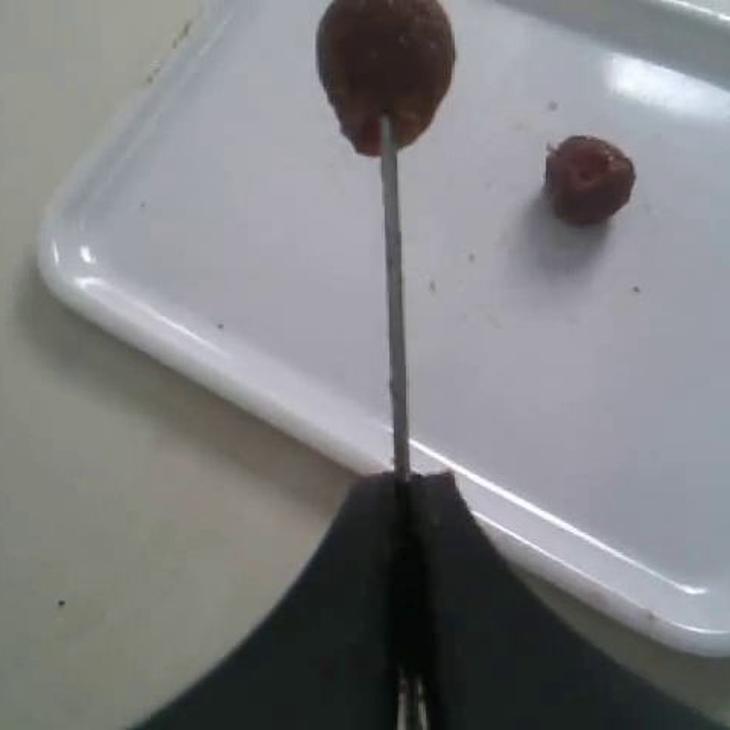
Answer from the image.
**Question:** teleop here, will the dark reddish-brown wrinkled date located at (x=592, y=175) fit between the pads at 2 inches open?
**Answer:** yes

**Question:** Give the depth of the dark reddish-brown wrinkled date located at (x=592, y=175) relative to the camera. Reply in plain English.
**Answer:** Approximately 8.9 inches.

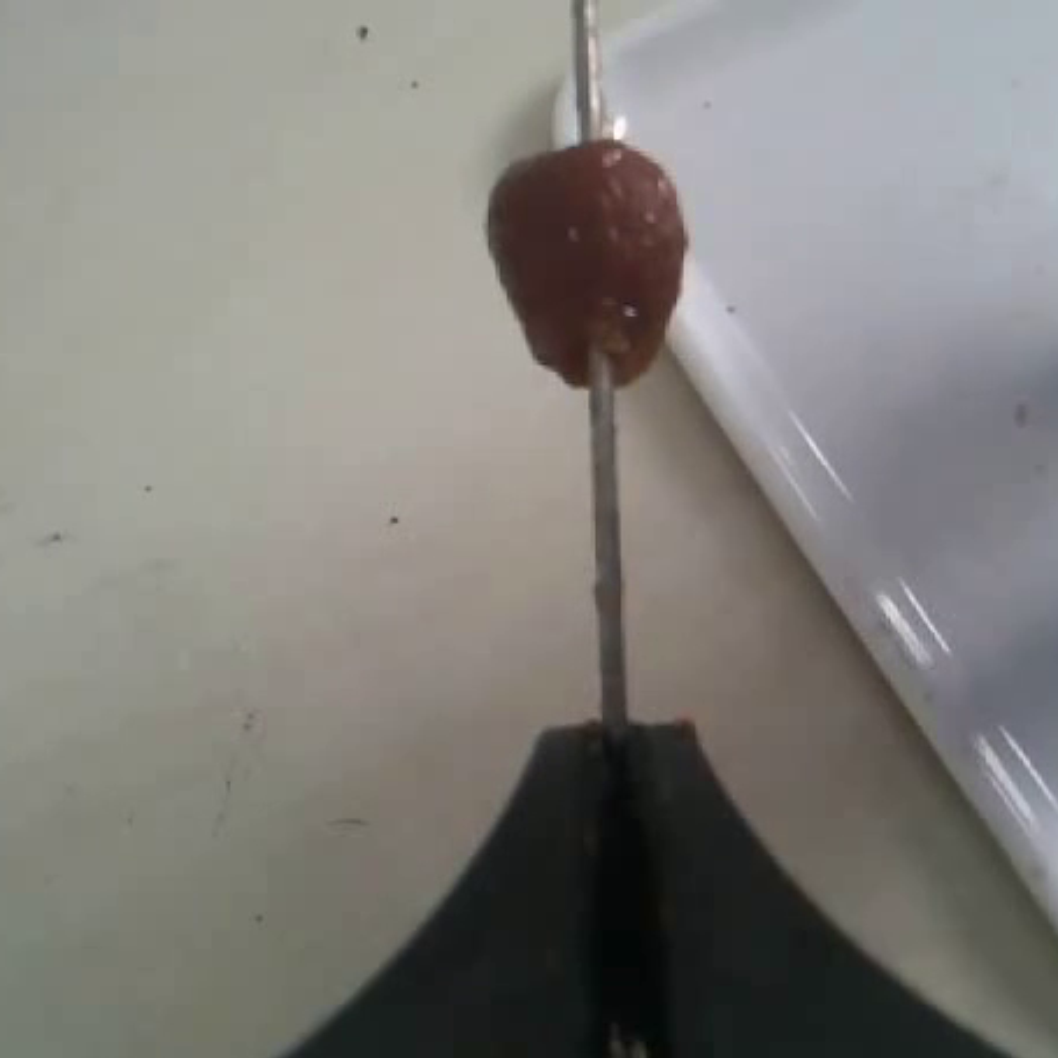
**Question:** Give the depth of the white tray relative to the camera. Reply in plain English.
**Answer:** Approximately 10.7 inches.

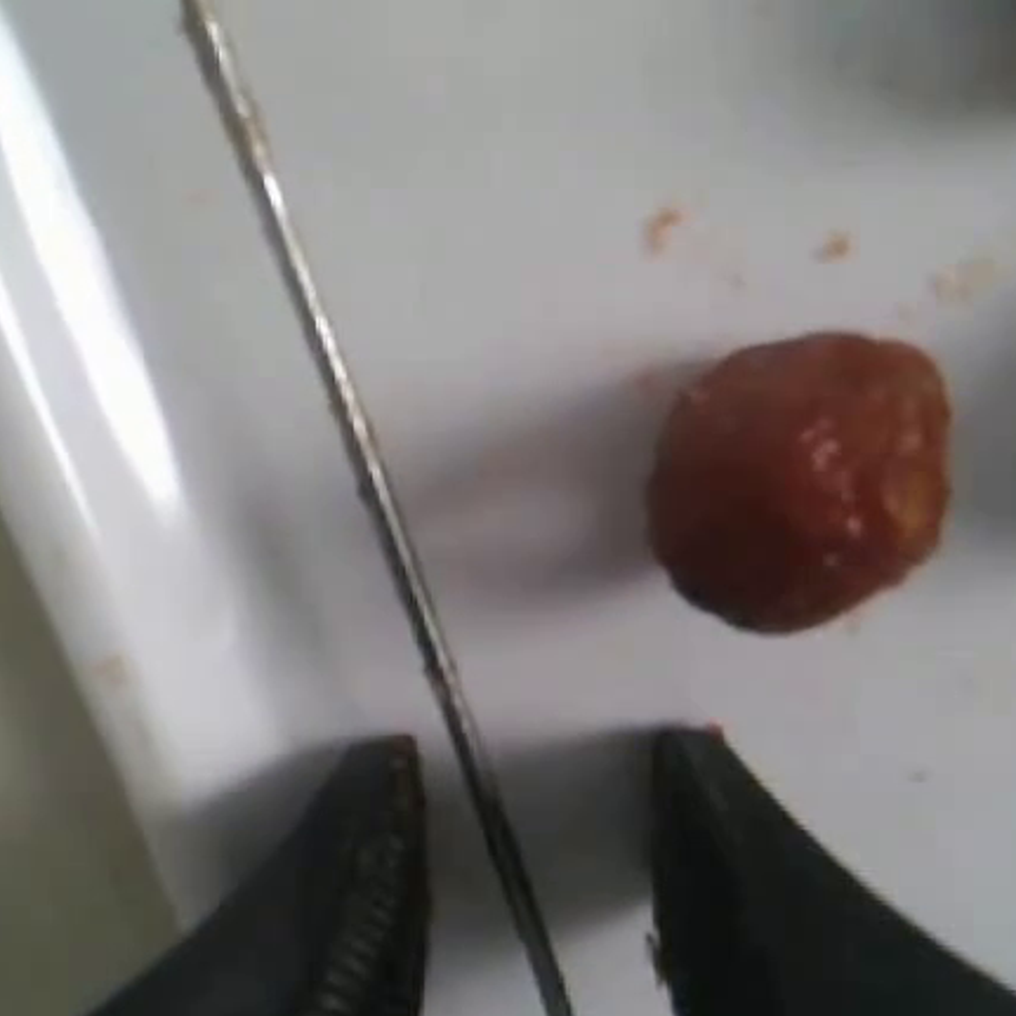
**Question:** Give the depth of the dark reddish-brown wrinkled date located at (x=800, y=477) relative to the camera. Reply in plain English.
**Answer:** Approximately 3.5 inches.

